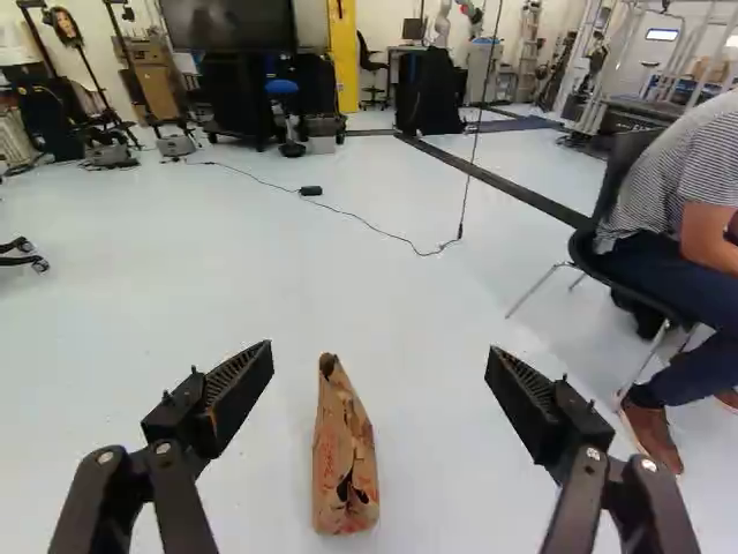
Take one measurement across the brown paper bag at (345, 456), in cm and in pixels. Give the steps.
Actual span ≈ 41.7 cm
Opposite edges: (345, 371), (345, 534)
Span in pixels = 534 − 371 = 163 px
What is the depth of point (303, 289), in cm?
151.9
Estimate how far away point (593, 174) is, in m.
3.127
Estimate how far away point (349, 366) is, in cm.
115.6
